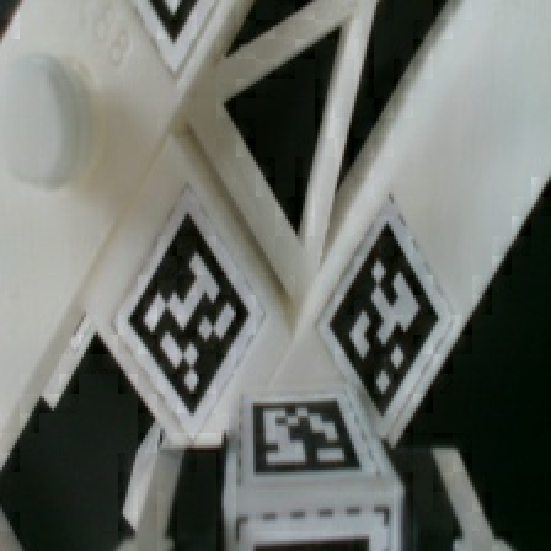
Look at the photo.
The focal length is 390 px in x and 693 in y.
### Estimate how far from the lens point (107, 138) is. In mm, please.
85mm

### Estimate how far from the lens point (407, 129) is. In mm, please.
95mm

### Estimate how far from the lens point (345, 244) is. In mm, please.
97mm

